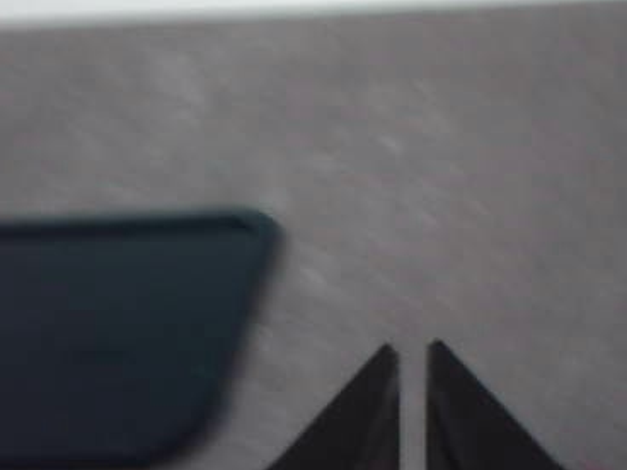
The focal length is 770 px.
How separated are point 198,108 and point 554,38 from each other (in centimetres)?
28.9

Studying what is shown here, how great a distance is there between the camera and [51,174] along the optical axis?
50.1cm

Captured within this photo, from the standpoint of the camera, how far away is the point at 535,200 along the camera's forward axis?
410 mm

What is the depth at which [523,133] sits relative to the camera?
47.4 centimetres

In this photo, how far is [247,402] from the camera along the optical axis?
0.32m

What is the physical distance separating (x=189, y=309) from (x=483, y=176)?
18.3 cm

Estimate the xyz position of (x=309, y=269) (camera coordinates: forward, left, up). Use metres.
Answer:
(0.385, 0.002, -0.017)

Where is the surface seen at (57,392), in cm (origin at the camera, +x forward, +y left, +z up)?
(33.2, 10.2, -6.3)

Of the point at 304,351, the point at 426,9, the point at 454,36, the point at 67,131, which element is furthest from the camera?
the point at 426,9

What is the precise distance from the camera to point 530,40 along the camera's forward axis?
60.3 centimetres

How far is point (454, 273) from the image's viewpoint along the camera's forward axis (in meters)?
0.37

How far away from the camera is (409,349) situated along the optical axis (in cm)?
32.8

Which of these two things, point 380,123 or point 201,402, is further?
point 380,123

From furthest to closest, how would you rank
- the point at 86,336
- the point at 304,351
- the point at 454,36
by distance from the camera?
the point at 454,36, the point at 86,336, the point at 304,351

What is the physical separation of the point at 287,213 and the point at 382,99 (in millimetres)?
152

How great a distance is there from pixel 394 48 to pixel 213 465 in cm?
41.1

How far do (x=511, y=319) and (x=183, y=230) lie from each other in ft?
0.60

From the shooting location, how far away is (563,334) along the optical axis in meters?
0.32

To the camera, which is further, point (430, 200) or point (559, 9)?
point (559, 9)

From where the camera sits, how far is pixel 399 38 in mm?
637

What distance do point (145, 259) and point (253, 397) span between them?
116 millimetres

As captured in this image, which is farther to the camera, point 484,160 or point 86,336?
point 484,160

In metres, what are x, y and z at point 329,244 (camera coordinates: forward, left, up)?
(0.401, -0.008, -0.005)
